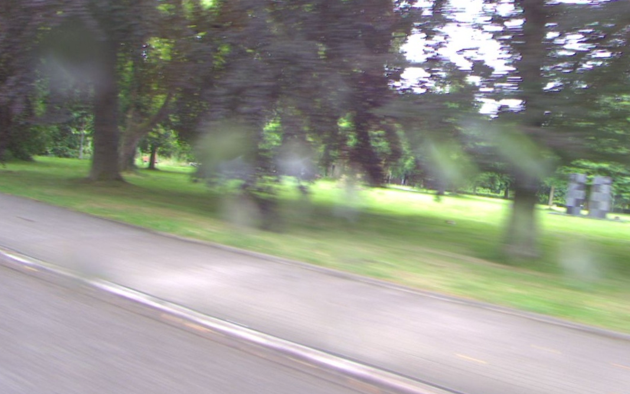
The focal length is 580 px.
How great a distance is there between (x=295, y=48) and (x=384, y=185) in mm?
8059

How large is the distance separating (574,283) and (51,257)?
26.0 ft

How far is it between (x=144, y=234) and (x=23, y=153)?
2575cm

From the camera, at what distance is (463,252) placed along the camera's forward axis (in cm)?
1150

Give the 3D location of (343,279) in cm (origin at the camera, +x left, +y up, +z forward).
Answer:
(-43, -113, 839)

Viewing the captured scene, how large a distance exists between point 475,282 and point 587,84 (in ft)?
13.3

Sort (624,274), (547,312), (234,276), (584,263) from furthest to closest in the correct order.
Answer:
(584,263), (624,274), (234,276), (547,312)

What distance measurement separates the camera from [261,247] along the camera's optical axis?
32.5 ft

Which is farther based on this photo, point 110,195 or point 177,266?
point 110,195

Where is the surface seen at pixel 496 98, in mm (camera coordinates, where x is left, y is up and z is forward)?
(-3291, 1715, 10244)

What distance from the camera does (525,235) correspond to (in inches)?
427

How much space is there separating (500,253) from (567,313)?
13.6ft

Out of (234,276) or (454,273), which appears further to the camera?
(454,273)

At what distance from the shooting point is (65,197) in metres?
14.7

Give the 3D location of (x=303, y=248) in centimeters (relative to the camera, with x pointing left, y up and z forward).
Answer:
(19, -86, 1019)

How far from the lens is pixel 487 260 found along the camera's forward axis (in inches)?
419

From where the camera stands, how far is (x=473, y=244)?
44.7 feet

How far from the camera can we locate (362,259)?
956 cm

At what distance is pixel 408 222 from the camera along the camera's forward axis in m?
18.6

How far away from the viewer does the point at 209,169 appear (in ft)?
40.4

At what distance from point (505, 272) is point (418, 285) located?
2.47 meters

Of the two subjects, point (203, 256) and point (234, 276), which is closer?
point (234, 276)

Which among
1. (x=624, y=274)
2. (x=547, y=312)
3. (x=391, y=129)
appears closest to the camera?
(x=547, y=312)
